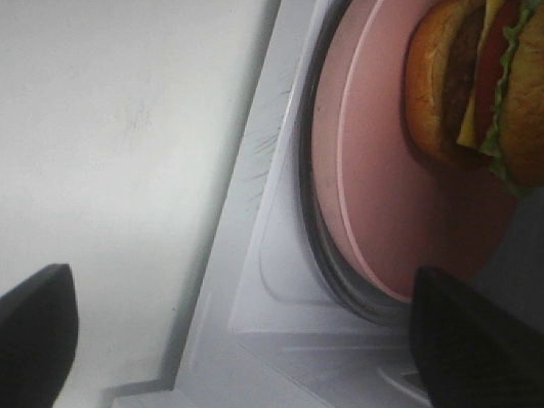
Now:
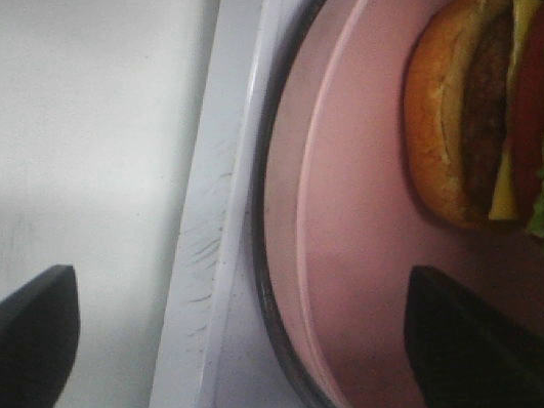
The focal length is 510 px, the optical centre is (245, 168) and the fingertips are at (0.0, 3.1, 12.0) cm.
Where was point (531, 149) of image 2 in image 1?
[488, 94]
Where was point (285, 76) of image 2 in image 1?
[331, 29]
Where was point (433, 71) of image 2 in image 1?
[430, 40]
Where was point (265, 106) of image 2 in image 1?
[317, 48]
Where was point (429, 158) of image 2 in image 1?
[421, 101]
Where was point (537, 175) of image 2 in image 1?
[490, 111]
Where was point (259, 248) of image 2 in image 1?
[303, 147]
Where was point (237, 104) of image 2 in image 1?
[297, 44]
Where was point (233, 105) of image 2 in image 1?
[294, 43]
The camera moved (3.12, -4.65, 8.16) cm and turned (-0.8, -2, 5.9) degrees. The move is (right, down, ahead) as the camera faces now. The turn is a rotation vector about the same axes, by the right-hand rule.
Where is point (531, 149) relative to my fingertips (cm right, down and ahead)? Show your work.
In image 1: (488, 94)
Lens distortion: small
Corrected for the turn = (488, 94) rotated by (0.8, 2, -5.9) degrees = (501, 59)
Shift in y = 59 − 149 = -90 px
Pixels from centre = 59 − 168 = -109 px
Depth = (focal length × move down − pixels from centre × move ahead) ÷ shift = (510 × (-4.65) − (-109) × 8.16) ÷ (-90) = (-2371.5 − (-889.44)) ÷ (-90) = -1482.06 ÷ (-90) = 16.5 cm
Right of the camera = (x − centre x) × depth ÷ focal length = (531 − 245) × 16.5 ÷ 510 = 9.3 cm
Down from the camera = (y − centre y) × depth ÷ focal length = (149 − 168) × 16.5 ÷ 510 = -0.6 cm
Offset = (right, down, depth) − fingertips = (9.3, -0.6, 16.5) − (0.0, 3.1, 12.0) = (9.3, -3.7, 4.5) cm
Between the fingers? no
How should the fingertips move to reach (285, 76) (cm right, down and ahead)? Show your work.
In image 1: (331, 29)
Lens distortion: small
Corrected for the turn = (331, 29) rotated by (0.8, 2, -5.9) degrees = (334, 11)
Shift in y = 11 − 76 = -65 px
Pixels from centre = 11 − 168 = -157 px
Depth = (focal length × move down − pixels from centre × move ahead) ÷ shift = (510 × (-4.65) − (-157) × 8.16) ÷ (-65) = (-2371.5 − (-1281.12)) ÷ (-65) = -1090.38 ÷ (-65) = 16.8 cm
Right of the camera = (x − centre x) × depth ÷ focal length = (285 − 245) × 16.8 ÷ 510 = 1.3 cm
Down from the camera = (y − centre y) × depth ÷ focal length = (76 − 168) × 16.8 ÷ 510 = -3.0 cm
Offset = (right, down, depth) − fingertips = (1.3, -3.0, 16.8) − (0.0, 3.1, 12.0) = (1.3, -6.1, 4.8) cm
Between the fingers? no
